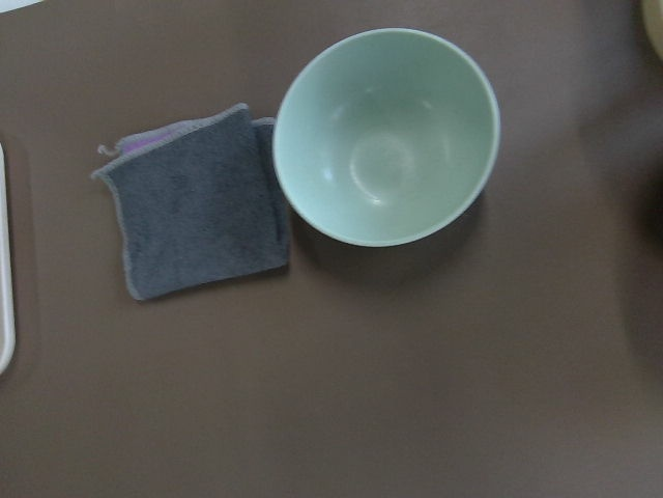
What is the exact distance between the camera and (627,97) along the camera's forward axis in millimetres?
312

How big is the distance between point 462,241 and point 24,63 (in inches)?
15.74

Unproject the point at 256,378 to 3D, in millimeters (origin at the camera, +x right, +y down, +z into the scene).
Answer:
(-54, 93, 341)

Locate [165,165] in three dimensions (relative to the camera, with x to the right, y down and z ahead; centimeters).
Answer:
(-12.8, -6.3, 36.7)

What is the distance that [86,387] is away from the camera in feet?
1.202

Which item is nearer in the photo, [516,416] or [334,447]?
[516,416]

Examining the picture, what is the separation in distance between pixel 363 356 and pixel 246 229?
0.401 feet

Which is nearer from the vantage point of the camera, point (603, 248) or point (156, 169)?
point (603, 248)

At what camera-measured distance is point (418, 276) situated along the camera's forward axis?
326mm

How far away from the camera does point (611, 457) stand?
0.291 m

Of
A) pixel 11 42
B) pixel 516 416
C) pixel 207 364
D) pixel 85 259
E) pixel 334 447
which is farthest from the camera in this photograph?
pixel 11 42

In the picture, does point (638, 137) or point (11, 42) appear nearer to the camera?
point (638, 137)

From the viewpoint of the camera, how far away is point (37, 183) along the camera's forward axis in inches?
15.66

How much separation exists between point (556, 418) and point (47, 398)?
0.370 meters

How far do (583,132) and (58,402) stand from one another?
42.8cm

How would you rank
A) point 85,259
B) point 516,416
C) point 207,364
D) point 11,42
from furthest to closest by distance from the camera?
point 11,42 > point 85,259 > point 207,364 > point 516,416

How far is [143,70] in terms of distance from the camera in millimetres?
390

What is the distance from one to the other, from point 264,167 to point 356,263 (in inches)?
3.81

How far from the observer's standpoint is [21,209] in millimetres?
398

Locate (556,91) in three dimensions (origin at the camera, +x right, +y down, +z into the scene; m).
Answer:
(0.151, -0.105, 0.322)

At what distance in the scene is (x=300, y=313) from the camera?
1.114 ft

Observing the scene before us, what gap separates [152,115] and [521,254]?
297 millimetres

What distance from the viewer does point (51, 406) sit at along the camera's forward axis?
37.0cm
